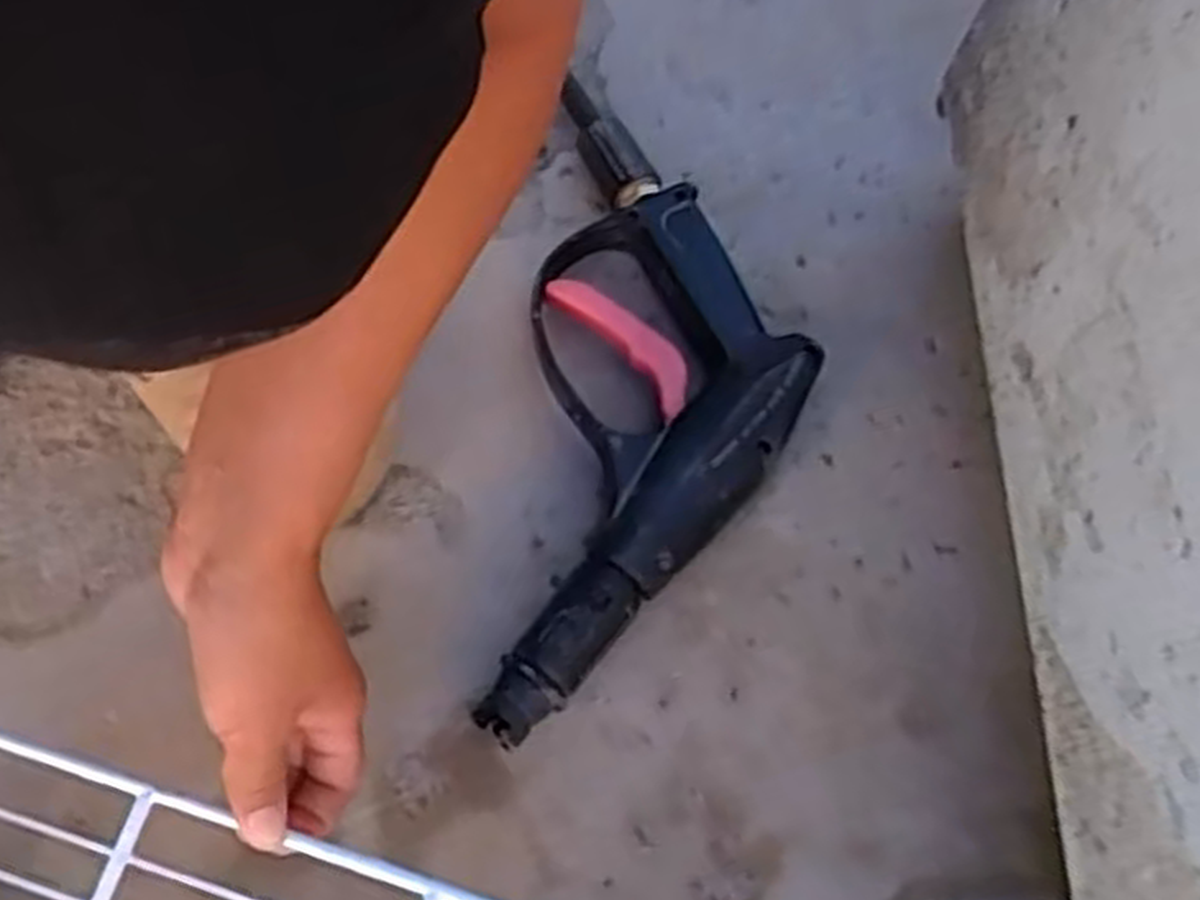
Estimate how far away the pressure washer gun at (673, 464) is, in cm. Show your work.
Opposite edges: (594, 96), (506, 748)
Actual span ≈ 32.1 cm
Span in the image = √((594 − 506)² + (748 − 96)²) = 658 px
Focal length ≈ 1120 px
Depth = focal length × actual span ÷ span in the image = 1120 × 32.1 ÷ 658 = 54.6 cm
